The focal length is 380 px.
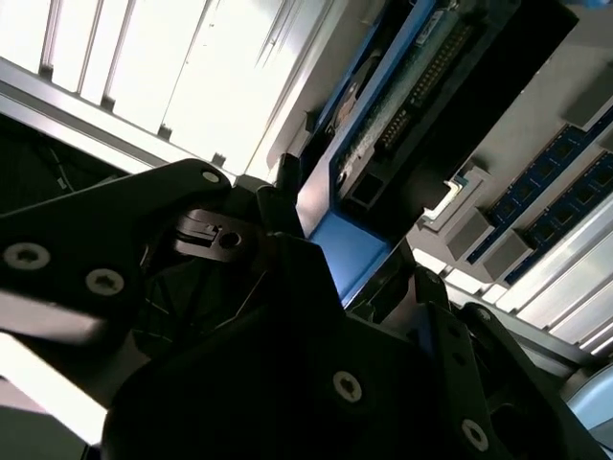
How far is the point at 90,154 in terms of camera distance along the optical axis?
265mm

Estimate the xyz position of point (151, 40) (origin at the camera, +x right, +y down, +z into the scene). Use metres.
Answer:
(-0.093, -0.114, 0.228)

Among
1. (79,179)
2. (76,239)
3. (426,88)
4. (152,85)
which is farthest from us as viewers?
(79,179)

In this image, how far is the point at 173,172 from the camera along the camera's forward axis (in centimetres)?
10.1

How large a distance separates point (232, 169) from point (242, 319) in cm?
20.5

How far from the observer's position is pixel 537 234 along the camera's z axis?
0.268 metres

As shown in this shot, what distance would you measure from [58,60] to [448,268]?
0.313m

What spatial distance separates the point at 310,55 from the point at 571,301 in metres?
0.294

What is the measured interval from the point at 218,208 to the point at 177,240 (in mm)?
14

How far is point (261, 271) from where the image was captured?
9.8 cm

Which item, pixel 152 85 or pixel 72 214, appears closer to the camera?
pixel 72 214

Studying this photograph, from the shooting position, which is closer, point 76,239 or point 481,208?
point 76,239

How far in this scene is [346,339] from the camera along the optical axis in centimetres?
7.4

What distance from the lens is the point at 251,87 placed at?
241 mm

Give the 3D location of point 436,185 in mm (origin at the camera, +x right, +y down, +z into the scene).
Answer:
(36, -12, 104)

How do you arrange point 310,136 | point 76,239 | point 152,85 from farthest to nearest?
point 152,85
point 310,136
point 76,239

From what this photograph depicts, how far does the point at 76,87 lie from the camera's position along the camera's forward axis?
242mm

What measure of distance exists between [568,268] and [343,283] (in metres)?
0.275

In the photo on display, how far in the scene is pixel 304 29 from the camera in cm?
22.4

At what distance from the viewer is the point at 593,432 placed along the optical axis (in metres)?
0.355

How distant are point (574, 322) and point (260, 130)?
31.6cm

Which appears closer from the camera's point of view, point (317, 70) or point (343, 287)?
point (343, 287)

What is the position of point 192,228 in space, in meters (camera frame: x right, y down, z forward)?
(-0.030, 0.000, 0.101)
